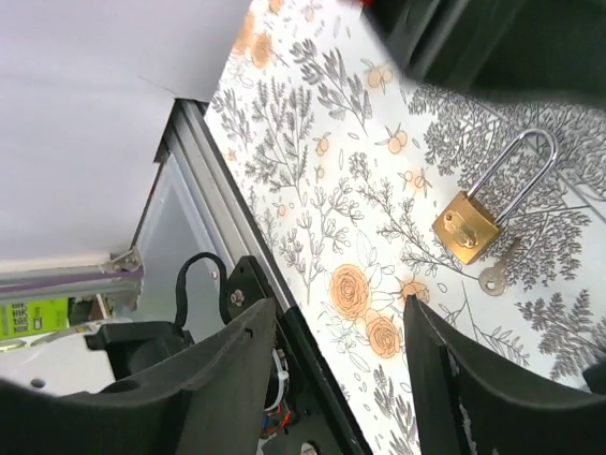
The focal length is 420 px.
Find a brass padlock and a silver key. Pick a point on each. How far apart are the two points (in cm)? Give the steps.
Brass padlock: pixel (466, 228), depth ≈ 21.7 cm
Silver key: pixel (491, 279), depth ≈ 22.0 cm
Gap in the image plane ≈ 3.0 cm
Depth gap = 22.0 − 21.7 = 0.3 cm
Distance = √(gap in the image plane² + depth gap²) = √(3.0² + 0.3²) = 3.0 cm
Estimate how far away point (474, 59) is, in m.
0.077
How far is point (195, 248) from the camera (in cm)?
46.7
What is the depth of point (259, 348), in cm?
12.2
